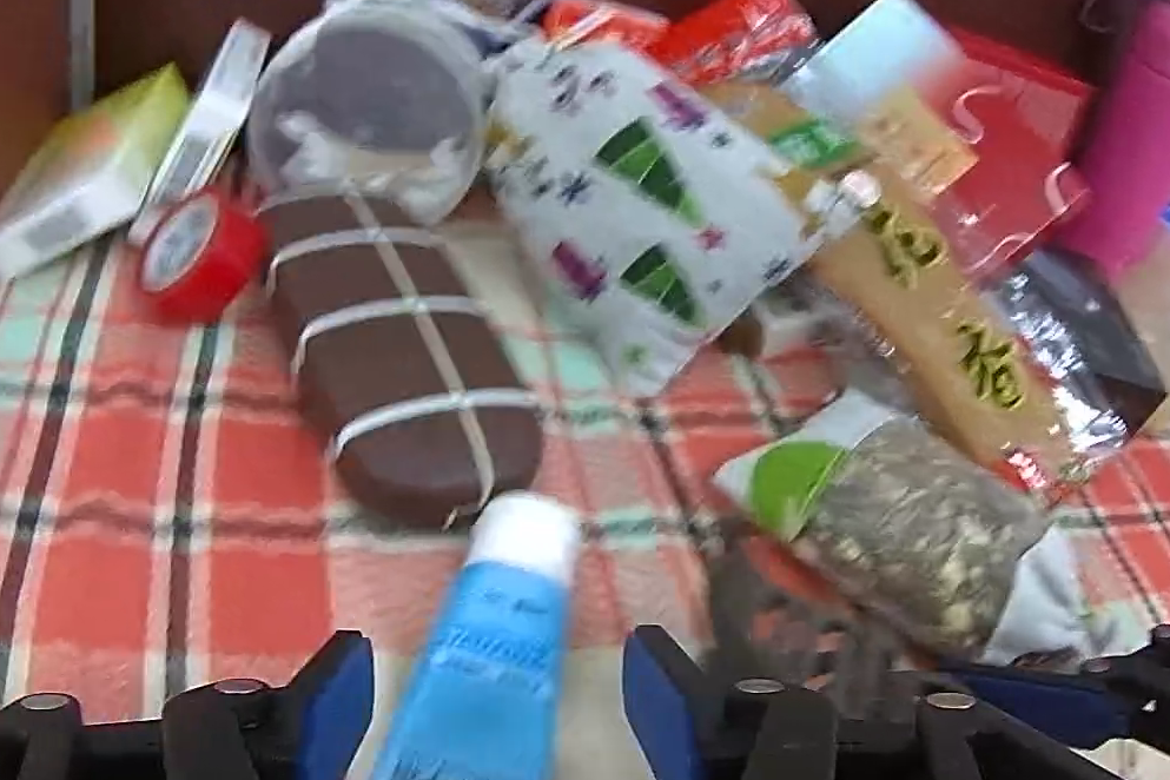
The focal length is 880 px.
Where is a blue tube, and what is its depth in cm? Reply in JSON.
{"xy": [484, 699], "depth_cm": 19.8}
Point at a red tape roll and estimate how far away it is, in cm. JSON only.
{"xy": [203, 245], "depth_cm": 27.4}
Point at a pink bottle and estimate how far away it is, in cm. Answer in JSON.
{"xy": [1157, 120], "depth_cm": 36.9}
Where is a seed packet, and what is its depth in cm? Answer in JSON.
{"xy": [881, 511], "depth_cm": 24.5}
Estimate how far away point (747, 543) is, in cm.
26.7
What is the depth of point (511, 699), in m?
0.20
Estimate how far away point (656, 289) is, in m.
0.30
